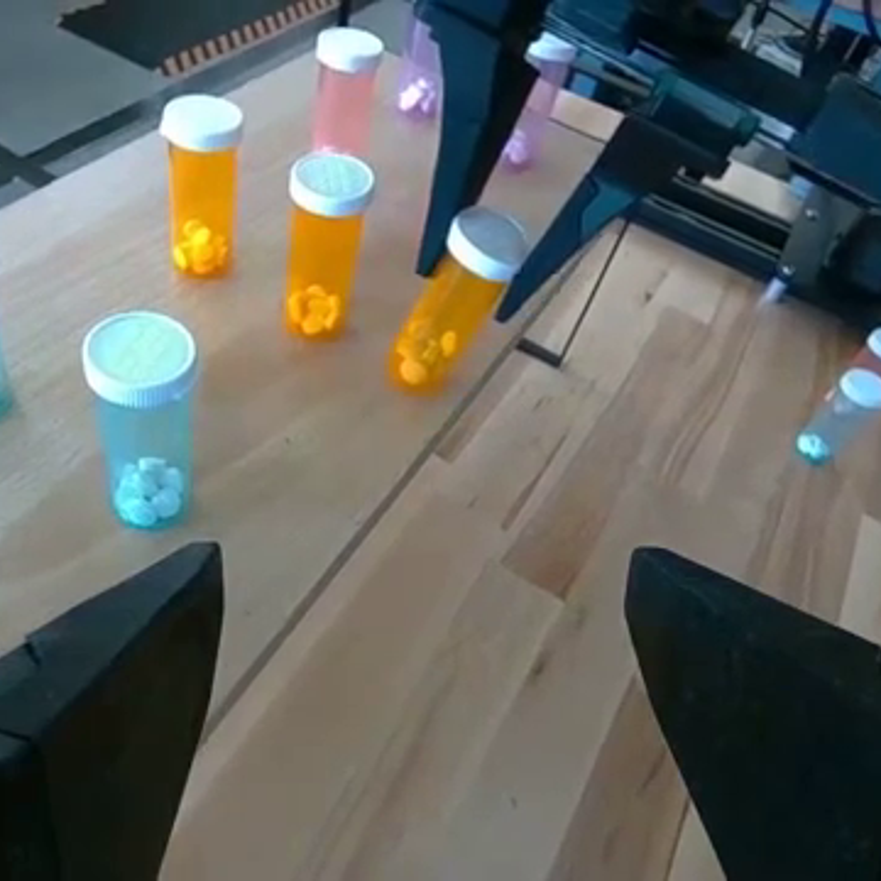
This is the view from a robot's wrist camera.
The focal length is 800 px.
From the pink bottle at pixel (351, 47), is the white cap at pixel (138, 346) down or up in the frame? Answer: down
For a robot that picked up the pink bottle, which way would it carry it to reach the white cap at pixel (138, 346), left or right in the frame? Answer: left
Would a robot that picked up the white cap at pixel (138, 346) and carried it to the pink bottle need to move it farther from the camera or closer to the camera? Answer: farther
